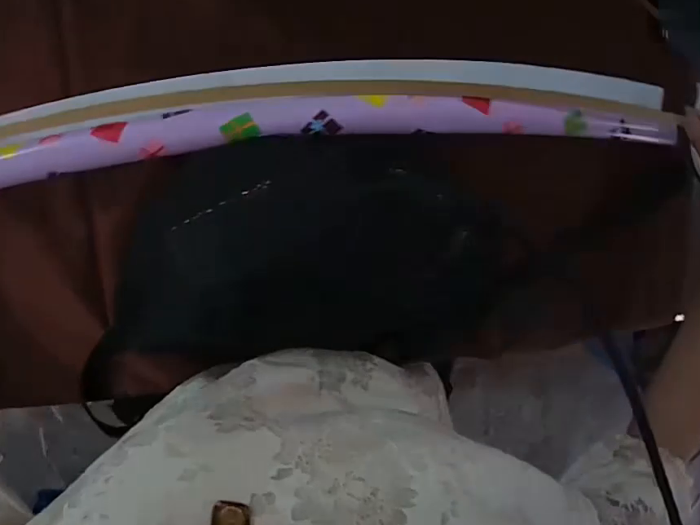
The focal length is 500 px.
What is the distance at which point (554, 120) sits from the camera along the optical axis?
36.4cm

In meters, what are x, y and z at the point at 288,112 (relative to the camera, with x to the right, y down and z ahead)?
(-0.037, -0.102, 0.327)

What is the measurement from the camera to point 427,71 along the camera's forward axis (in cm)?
34.2

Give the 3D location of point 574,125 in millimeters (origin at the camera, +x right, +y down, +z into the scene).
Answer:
(190, -113, 371)

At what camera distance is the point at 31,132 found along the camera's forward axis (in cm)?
30.1

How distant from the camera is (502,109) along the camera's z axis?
35.5 centimetres

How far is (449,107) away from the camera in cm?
35.0

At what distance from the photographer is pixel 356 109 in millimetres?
336

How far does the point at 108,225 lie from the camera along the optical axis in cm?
34.1

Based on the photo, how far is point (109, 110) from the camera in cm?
31.0

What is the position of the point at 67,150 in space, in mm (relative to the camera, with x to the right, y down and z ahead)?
(-188, -84, 301)

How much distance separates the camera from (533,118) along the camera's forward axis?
36.2cm
